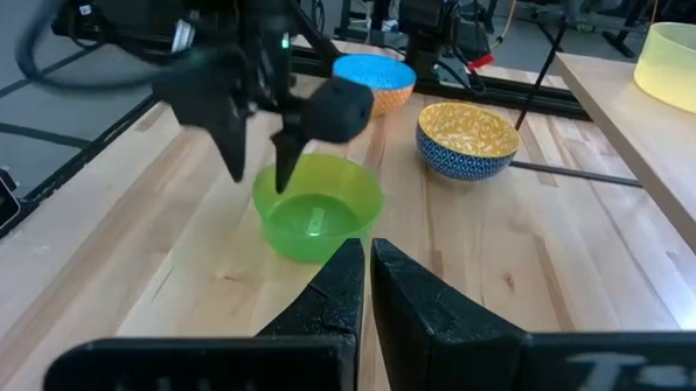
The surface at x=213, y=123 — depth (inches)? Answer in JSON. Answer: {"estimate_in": 10.3}
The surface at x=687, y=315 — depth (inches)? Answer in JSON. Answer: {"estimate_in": 13.6}
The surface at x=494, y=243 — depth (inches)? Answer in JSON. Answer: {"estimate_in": 15.2}
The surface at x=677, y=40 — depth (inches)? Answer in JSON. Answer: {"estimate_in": 14.3}
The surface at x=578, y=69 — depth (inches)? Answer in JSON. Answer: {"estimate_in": 14.7}
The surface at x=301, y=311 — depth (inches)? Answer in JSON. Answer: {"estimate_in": 2.6}
